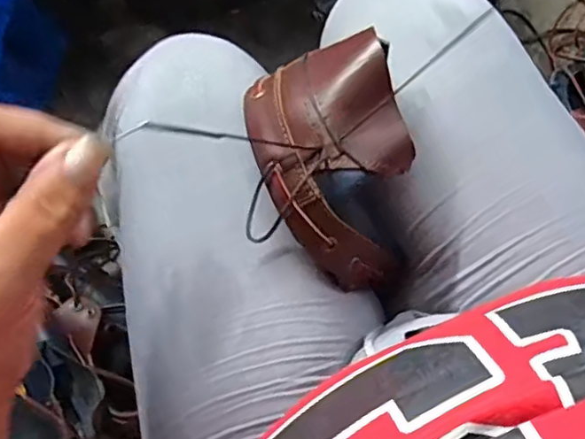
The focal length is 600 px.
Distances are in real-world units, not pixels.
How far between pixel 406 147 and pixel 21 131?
177 mm

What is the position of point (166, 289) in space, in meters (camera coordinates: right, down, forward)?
(-0.070, 0.039, 0.331)

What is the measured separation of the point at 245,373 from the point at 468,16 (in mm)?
242

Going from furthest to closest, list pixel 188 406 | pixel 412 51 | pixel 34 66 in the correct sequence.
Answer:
pixel 34 66, pixel 412 51, pixel 188 406

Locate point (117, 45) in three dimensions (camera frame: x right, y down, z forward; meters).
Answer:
(-0.249, -0.248, 0.863)

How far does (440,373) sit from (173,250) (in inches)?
6.65

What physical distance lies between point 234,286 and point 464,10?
0.695 feet

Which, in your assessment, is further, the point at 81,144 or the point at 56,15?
the point at 56,15

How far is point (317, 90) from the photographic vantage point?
0.994 feet

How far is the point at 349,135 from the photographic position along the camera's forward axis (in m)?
0.30

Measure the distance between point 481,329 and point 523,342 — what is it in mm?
20

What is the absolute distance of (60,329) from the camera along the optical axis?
651 millimetres

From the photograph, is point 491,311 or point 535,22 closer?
point 491,311

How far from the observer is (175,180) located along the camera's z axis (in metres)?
0.33

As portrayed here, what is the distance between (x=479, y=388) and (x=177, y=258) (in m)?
0.18

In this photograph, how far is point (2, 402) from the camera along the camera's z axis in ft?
0.74

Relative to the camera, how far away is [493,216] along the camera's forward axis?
0.33m

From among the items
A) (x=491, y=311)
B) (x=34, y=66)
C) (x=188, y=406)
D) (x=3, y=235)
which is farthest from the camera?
(x=34, y=66)

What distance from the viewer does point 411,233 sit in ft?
1.17

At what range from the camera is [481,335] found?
0.23 m

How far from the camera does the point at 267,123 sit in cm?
31.5

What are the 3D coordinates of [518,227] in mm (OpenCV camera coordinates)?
(122, 5, 323)

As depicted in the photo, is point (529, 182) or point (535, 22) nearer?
point (529, 182)
